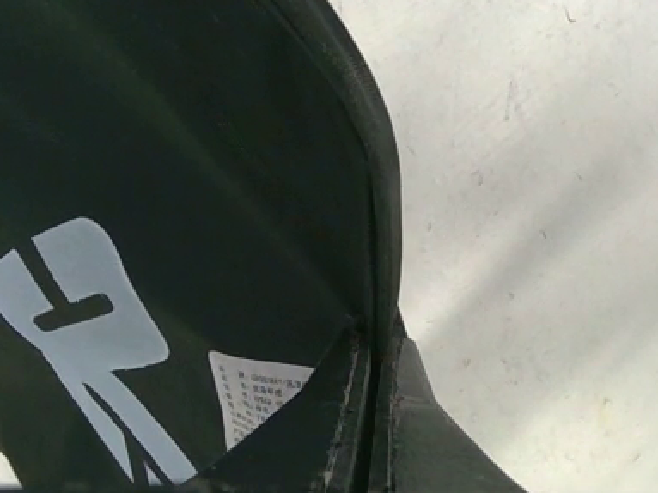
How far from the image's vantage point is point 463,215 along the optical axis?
380 millimetres

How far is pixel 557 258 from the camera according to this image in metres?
0.41

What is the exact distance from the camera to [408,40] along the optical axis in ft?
1.17

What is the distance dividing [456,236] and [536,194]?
0.177 feet

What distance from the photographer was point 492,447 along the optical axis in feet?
1.34

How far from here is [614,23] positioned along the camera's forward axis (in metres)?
0.40

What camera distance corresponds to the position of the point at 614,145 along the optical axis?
1.343 ft

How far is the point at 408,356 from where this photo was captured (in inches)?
5.11

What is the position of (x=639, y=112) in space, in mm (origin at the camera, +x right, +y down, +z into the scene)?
(179, -77, 413)

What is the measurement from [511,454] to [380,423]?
0.34 meters

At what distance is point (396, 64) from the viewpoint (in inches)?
14.01

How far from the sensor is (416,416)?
9.8cm

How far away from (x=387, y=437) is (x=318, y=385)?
0.02 meters

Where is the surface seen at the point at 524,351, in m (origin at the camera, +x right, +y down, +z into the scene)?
(0.110, 0.059, 0.407)

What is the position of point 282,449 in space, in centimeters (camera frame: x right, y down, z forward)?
(-0.5, 2.4, 8.9)
